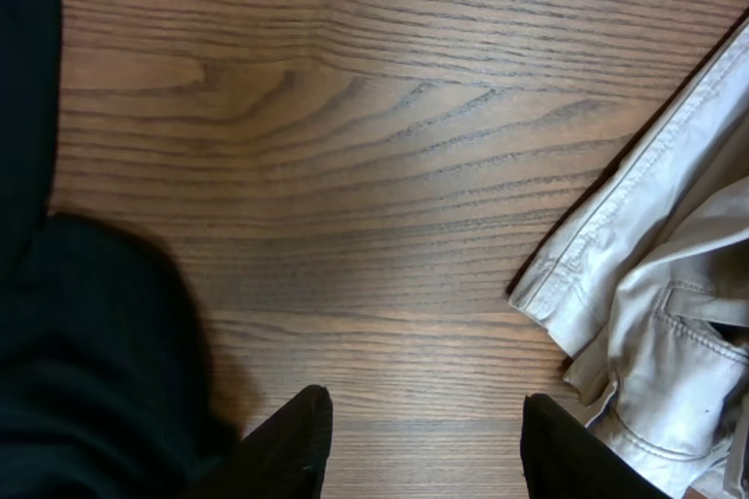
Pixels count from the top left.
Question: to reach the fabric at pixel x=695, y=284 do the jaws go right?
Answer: Yes

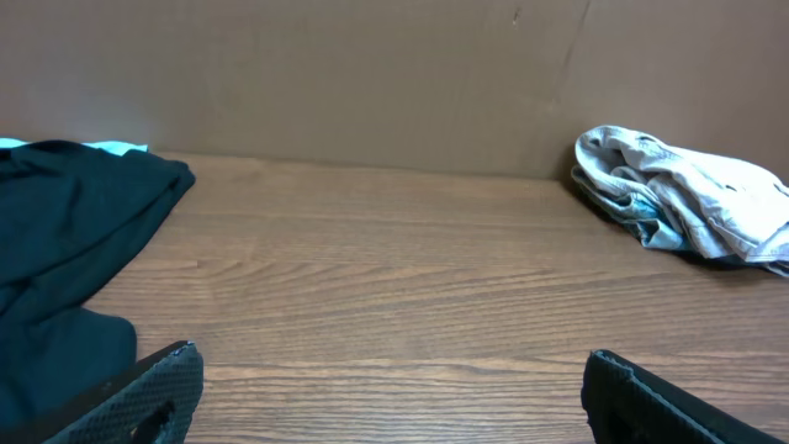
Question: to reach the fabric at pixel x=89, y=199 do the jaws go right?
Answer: No

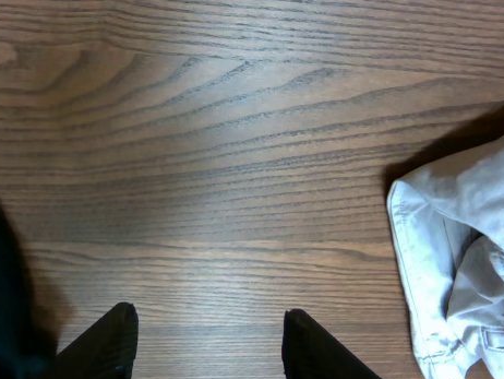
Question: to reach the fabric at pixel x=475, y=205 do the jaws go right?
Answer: Yes

